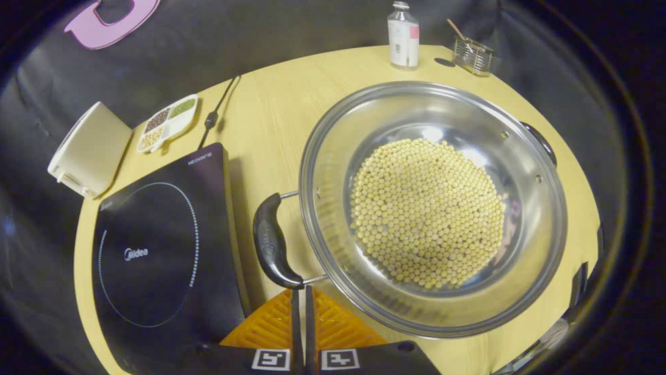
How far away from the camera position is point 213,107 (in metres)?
0.367

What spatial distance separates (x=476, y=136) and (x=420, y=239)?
0.168m

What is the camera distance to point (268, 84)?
389mm

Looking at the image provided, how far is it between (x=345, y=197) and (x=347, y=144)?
0.064 metres

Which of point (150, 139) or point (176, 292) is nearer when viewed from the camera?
point (176, 292)

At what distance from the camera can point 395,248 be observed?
20.5 centimetres

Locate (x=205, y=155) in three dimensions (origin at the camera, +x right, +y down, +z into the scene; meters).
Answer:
(-0.148, -0.045, 0.222)

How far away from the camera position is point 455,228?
208 mm

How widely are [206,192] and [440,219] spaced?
0.250 meters

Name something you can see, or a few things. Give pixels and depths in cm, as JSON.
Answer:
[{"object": "induction cooktop", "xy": [164, 255], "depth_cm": 15.7}, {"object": "pot", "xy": [434, 208], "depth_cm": 22.4}]

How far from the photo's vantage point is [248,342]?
68 millimetres

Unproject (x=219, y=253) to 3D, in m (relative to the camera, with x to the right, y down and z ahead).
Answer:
(-0.096, 0.064, 0.159)

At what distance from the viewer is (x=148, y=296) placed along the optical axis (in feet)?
0.428

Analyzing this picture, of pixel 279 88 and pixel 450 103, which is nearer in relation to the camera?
pixel 450 103

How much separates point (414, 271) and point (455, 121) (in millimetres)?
208

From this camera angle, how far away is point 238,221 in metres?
0.232

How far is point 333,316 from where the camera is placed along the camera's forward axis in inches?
3.94

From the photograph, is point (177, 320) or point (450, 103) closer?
point (177, 320)
